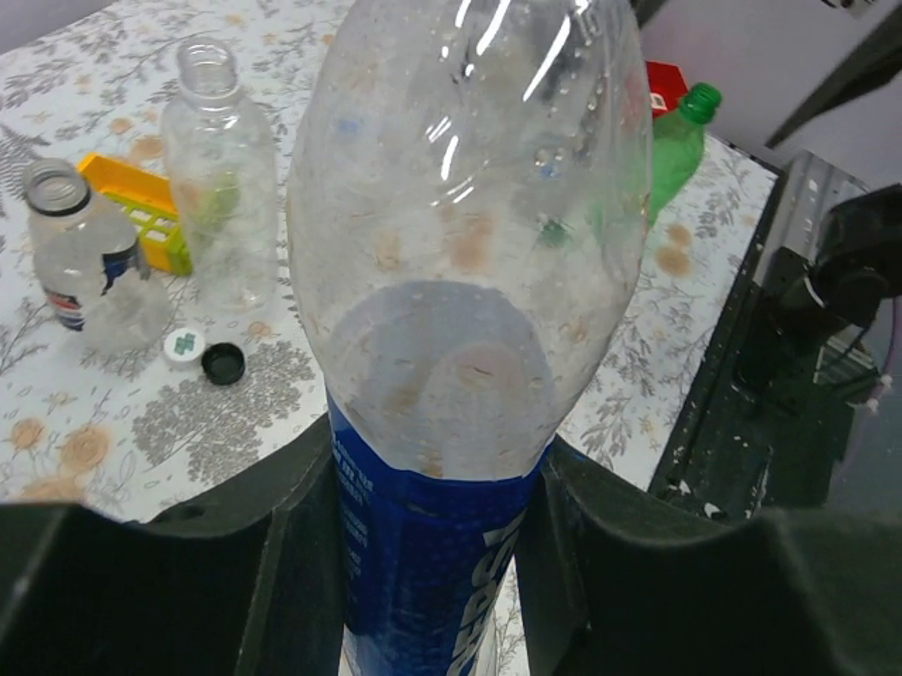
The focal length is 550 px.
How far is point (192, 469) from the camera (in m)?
0.37
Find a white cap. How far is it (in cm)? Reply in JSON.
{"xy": [183, 345], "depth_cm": 40.0}
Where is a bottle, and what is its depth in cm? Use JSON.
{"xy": [217, 134], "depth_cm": 29.2}
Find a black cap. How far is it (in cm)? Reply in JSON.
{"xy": [223, 358], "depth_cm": 40.9}
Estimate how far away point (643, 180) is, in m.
0.08
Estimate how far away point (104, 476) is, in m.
0.36
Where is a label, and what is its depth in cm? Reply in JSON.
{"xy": [430, 541], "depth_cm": 9.1}
